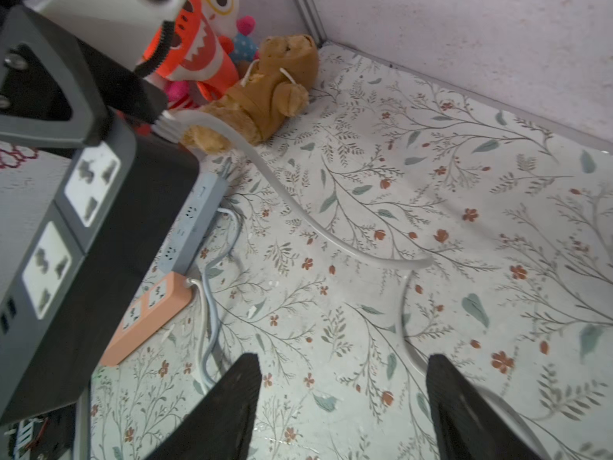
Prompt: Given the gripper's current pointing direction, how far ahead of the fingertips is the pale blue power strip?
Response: 33.5 cm

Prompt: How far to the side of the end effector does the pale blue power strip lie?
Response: left 25.1 cm

